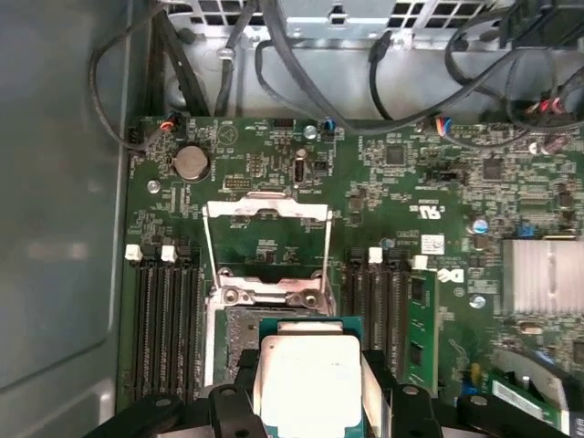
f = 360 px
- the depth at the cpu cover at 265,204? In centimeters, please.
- Approximately 21.5 centimeters
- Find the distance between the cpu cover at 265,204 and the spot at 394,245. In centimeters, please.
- Approximately 7.8 centimeters
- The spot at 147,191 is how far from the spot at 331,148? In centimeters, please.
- Approximately 11.5 centimeters
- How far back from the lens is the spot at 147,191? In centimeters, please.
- Approximately 22.0 centimeters
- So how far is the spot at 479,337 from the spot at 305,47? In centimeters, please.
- Approximately 20.9 centimeters
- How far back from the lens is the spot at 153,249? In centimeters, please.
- Approximately 20.2 centimeters
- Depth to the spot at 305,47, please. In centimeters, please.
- Approximately 23.6 centimeters
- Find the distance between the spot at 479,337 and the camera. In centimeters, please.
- Approximately 20.9 centimeters
